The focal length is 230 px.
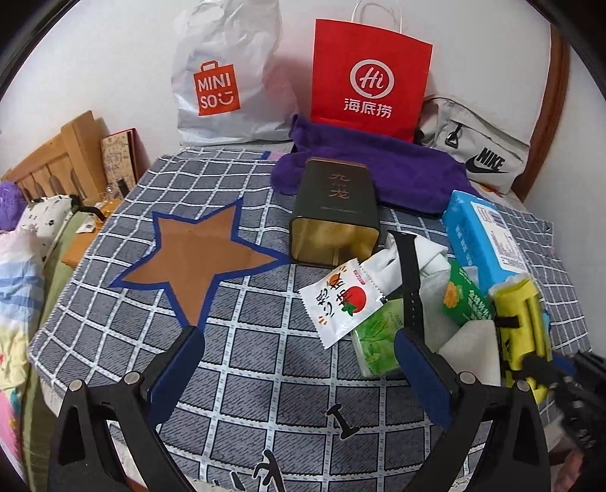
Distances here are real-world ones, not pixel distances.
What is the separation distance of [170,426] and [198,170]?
36.4cm

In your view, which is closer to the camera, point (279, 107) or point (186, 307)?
point (186, 307)

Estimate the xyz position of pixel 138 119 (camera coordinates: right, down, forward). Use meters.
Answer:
(-0.502, -0.448, 0.489)

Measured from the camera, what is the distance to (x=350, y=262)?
19.8 centimetres

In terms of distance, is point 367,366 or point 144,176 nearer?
point 367,366

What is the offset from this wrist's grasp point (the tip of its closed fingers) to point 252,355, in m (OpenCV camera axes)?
(-0.037, 0.039, 0.042)

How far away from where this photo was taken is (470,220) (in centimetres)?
22.2

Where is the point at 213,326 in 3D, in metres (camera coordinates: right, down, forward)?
(-0.073, 0.055, 0.185)

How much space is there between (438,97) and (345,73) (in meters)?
0.215

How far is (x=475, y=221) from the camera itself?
21.9 cm

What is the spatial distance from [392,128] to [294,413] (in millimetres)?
506

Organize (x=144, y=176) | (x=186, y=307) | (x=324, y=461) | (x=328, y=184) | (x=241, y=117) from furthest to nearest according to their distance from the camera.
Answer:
(x=241, y=117) → (x=144, y=176) → (x=328, y=184) → (x=186, y=307) → (x=324, y=461)

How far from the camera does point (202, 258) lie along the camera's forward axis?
231 millimetres

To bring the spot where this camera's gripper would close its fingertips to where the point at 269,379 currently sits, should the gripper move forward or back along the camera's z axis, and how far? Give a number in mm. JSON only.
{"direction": "forward", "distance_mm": 32}

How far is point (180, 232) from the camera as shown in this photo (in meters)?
0.252

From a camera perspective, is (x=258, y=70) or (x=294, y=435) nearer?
(x=294, y=435)

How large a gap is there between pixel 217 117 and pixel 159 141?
38.2 cm

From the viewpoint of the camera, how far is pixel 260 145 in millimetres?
408

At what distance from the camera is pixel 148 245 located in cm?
23.6

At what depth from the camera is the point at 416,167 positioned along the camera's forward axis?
0.380 meters

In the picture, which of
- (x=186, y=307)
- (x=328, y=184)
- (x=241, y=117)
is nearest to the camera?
(x=186, y=307)

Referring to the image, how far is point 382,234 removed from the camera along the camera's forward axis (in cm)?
27.0

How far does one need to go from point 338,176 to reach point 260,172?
158 mm

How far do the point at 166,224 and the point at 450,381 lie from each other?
1.015 ft

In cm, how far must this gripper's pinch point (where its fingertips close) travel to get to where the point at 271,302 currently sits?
7.9

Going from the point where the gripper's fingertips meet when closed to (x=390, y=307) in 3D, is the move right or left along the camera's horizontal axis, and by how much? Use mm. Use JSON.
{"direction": "right", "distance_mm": 75}

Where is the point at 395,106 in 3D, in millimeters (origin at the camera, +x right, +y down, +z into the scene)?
(192, -313, 359)
